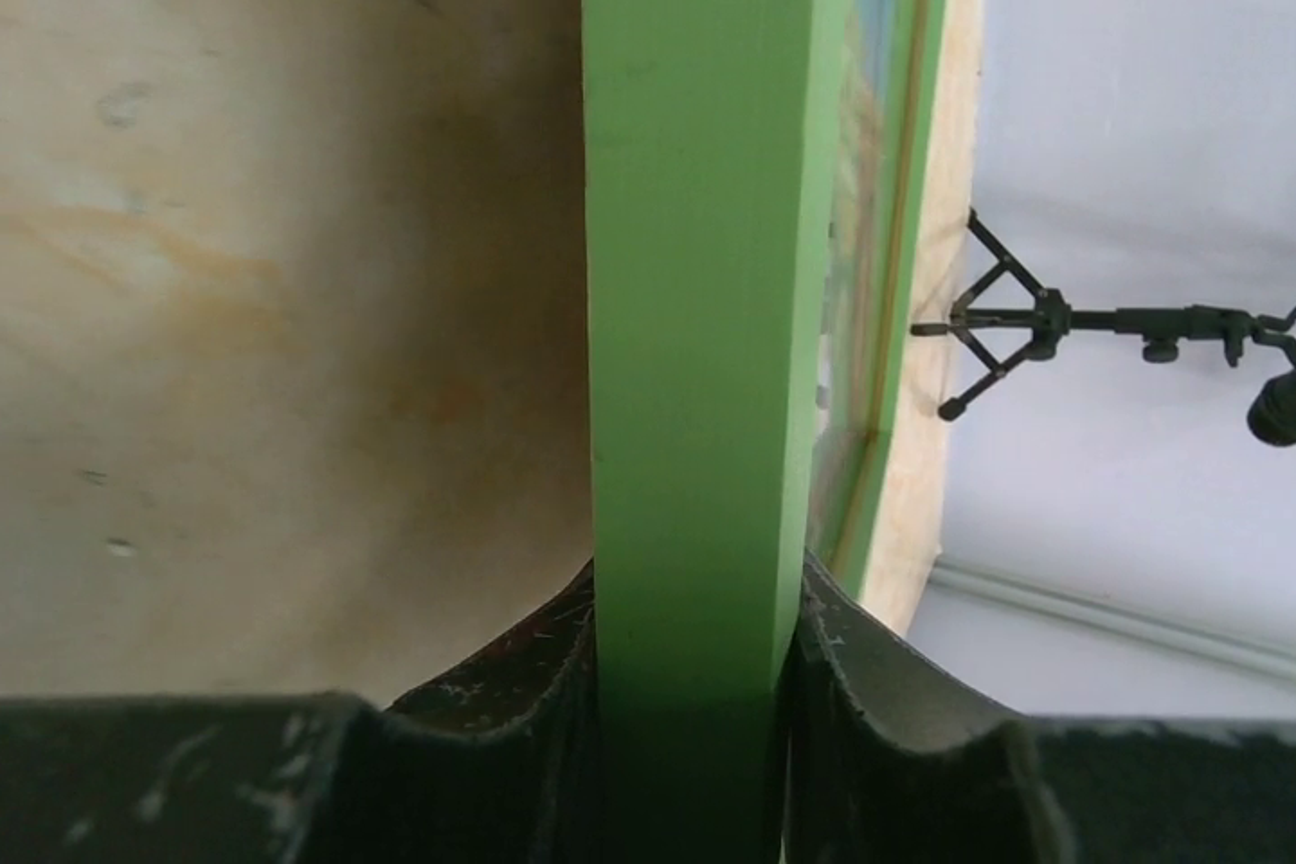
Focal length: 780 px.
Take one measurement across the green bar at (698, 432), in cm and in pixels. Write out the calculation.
Real span ≈ 2.3 cm
Endpoints: (593, 432), (812, 432)
Span in the image = 812 - 593 = 219 px
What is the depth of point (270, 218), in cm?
11.3
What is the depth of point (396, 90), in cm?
12.8
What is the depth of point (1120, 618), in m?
0.765
